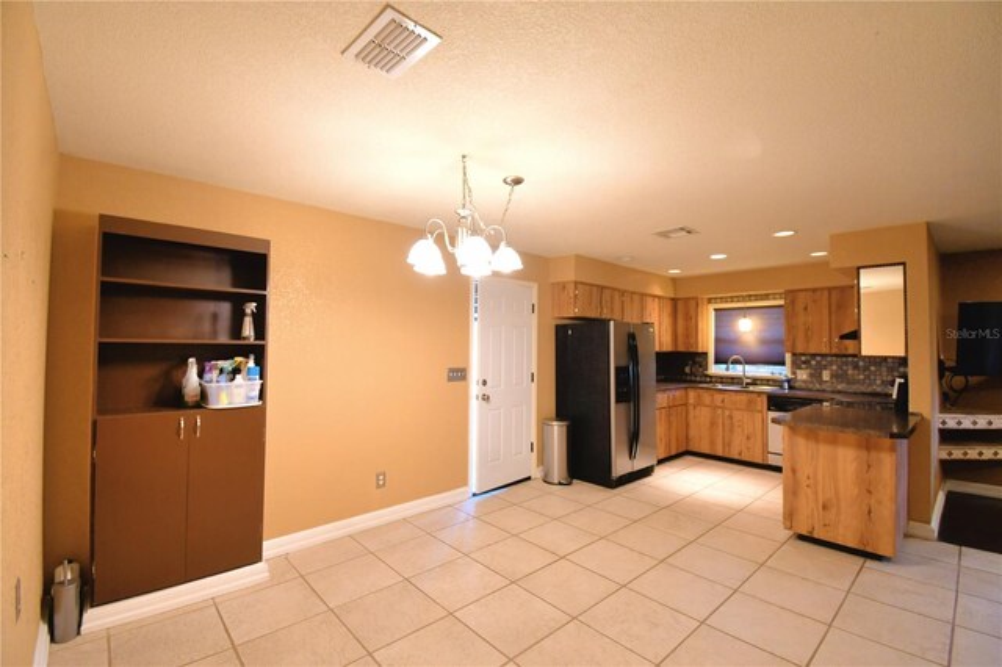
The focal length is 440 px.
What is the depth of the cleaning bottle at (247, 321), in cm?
280.5
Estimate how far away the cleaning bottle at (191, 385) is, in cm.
263.5
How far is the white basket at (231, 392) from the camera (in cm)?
265.6
